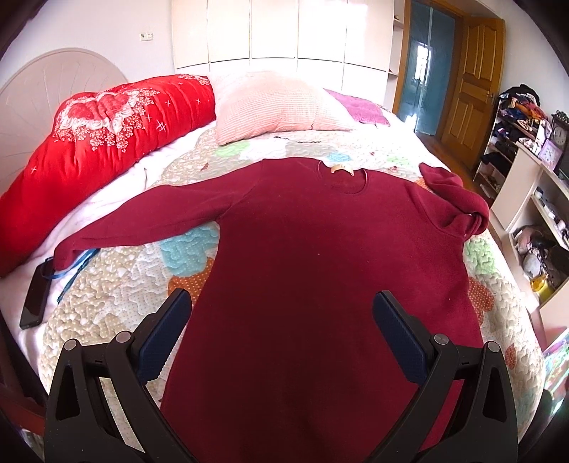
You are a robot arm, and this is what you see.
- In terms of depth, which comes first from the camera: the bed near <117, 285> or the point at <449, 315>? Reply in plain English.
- Should be the point at <449, 315>.
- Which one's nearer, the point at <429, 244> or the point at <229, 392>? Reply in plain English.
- That's the point at <229, 392>.
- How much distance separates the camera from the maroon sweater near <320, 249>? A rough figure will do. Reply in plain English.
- It's about 11 inches away.
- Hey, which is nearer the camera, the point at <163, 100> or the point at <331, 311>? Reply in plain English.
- Closer: the point at <331, 311>
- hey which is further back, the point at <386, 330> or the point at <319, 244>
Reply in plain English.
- That's the point at <319, 244>.
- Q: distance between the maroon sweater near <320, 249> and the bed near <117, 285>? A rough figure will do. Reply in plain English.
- Best guess: 11 inches.
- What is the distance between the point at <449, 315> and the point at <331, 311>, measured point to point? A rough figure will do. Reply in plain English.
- That's roughly 6 inches.
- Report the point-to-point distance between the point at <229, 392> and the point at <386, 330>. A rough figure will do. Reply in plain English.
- Approximately 6 inches.
